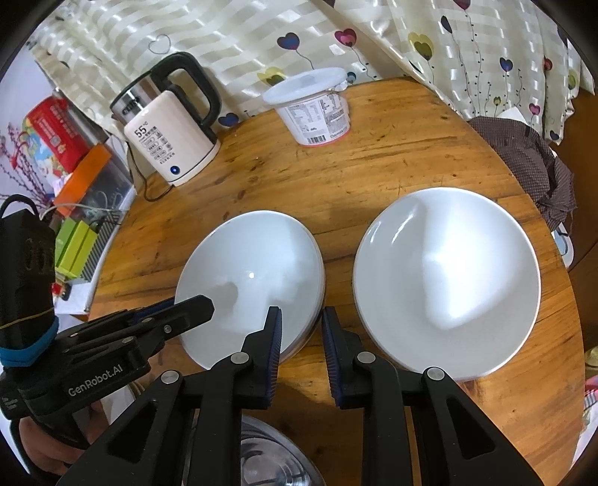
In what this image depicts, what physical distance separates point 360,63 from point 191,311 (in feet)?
1.862

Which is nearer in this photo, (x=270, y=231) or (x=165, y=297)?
(x=270, y=231)

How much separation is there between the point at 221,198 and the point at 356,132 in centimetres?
21.7

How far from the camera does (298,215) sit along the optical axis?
23.8cm

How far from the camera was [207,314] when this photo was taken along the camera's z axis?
0.466 ft

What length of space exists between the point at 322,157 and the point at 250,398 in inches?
10.94

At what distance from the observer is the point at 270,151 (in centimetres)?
33.5

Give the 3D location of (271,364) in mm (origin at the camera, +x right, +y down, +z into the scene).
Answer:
(-10, 41, 78)

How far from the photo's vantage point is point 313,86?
0.212 metres

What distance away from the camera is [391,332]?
10.2 cm

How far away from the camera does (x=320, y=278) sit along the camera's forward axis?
12.0 cm

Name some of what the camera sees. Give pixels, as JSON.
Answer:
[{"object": "steel bowl", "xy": [269, 460]}, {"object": "heart-patterned curtain", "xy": [336, 33]}, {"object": "dark cloth", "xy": [530, 164]}]

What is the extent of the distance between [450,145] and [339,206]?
0.166m

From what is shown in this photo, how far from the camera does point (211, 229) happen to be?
0.285 metres

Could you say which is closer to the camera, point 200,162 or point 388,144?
point 388,144

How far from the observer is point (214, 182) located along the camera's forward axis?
13.78 inches

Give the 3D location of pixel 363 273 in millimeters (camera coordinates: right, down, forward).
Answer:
(34, 10, 117)
